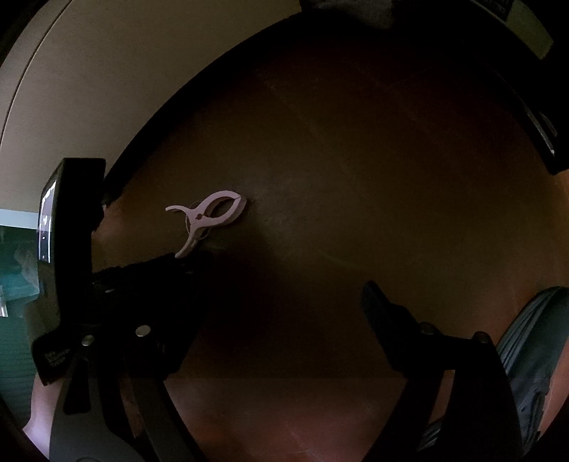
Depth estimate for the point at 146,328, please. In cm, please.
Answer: 6.8
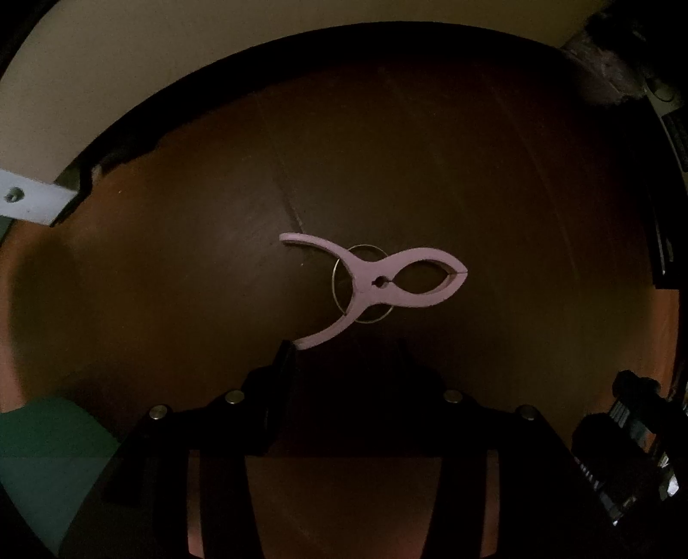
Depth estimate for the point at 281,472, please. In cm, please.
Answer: 13.4
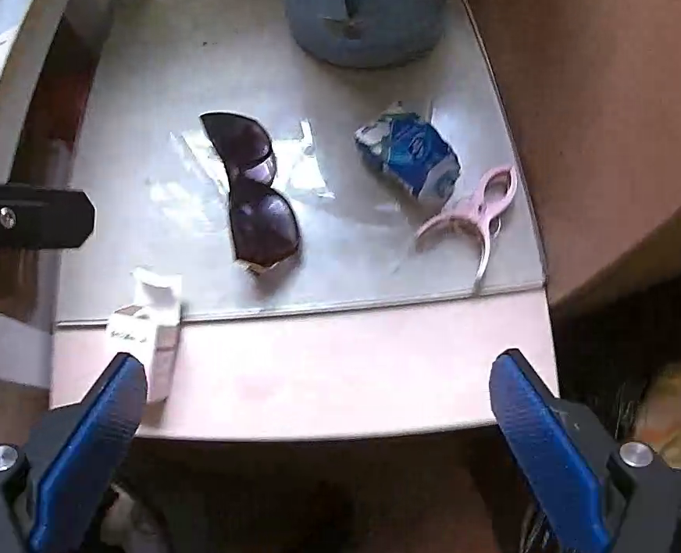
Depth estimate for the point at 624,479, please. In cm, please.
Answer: 7.1
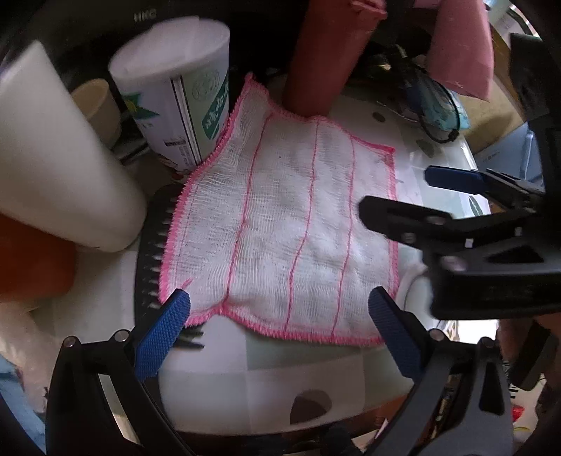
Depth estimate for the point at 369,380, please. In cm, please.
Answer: 14.6
